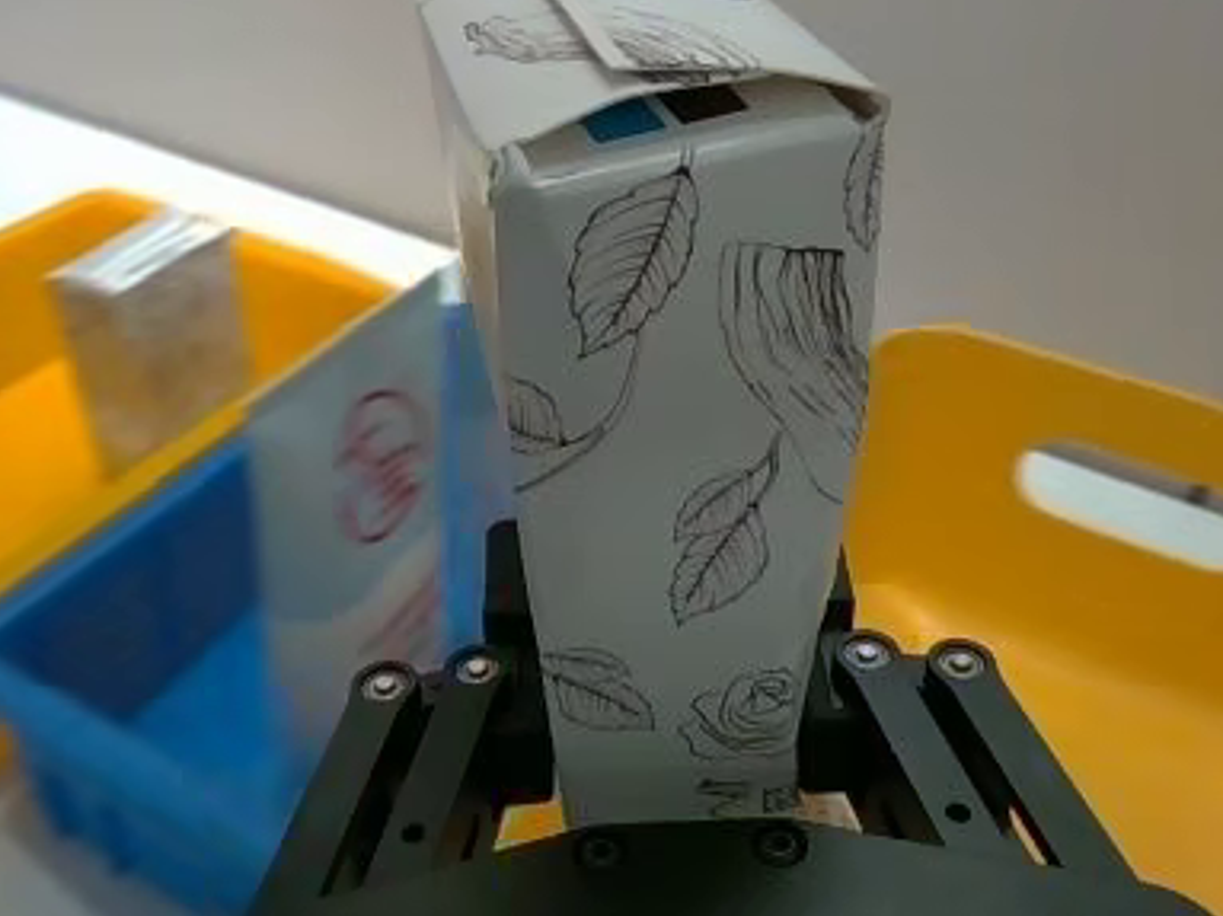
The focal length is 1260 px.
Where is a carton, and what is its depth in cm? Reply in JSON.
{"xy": [665, 151], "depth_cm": 10.1}
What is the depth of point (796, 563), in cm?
12.9
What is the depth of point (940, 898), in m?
0.114
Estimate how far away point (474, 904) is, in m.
0.116
